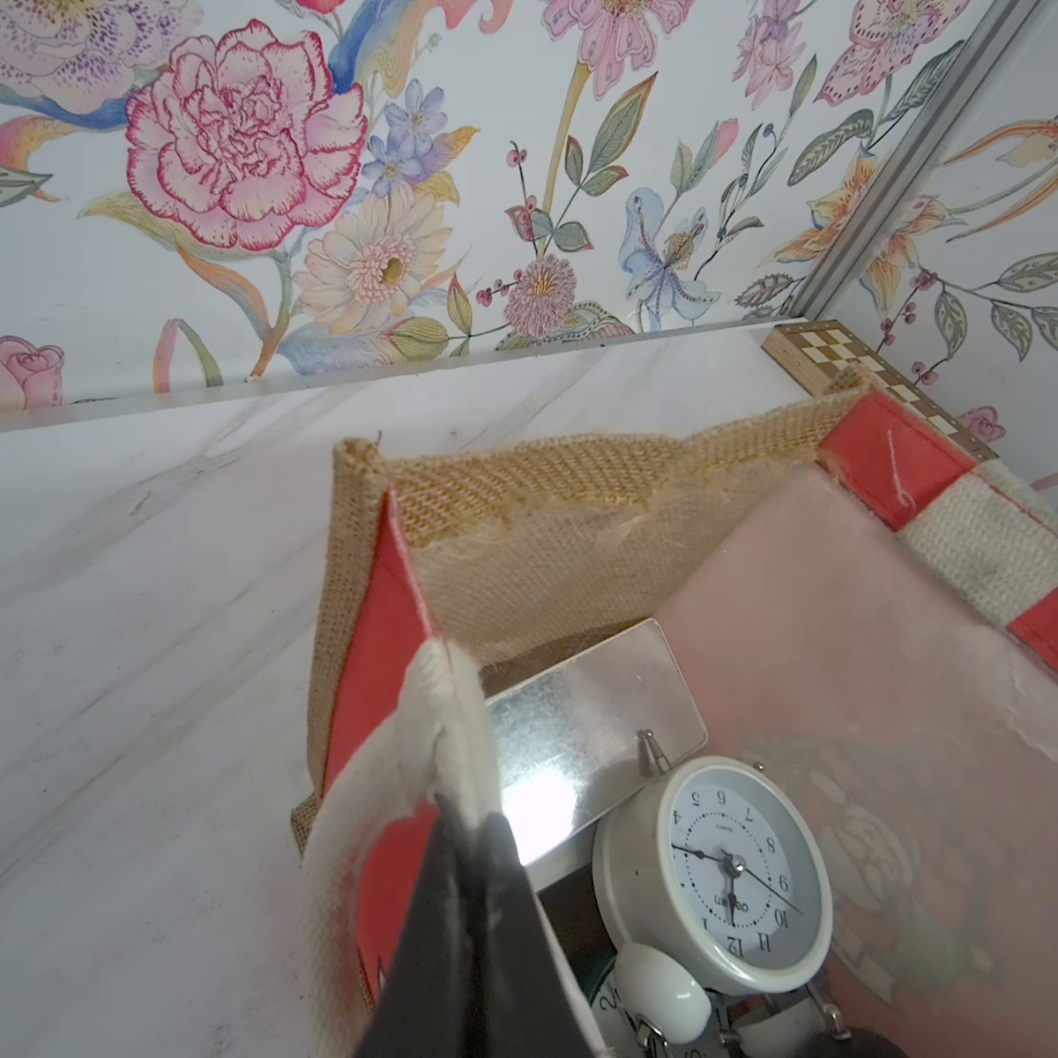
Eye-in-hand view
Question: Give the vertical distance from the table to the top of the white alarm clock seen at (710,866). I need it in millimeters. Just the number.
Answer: 112

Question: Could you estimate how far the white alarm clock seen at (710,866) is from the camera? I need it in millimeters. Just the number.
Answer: 221

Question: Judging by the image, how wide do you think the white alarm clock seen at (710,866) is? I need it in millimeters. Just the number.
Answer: 84

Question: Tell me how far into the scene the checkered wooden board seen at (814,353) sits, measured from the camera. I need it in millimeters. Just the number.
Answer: 692

